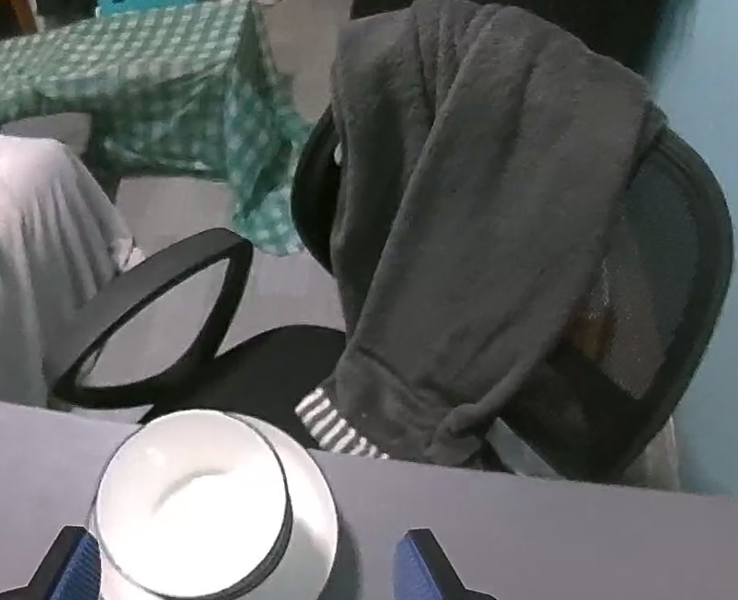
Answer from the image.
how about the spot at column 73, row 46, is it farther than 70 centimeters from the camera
yep
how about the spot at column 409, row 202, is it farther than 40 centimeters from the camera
yep
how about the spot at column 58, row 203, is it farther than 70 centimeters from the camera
yep
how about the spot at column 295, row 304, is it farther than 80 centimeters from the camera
yep
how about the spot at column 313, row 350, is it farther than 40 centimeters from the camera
yep
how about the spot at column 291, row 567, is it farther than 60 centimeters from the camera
nope
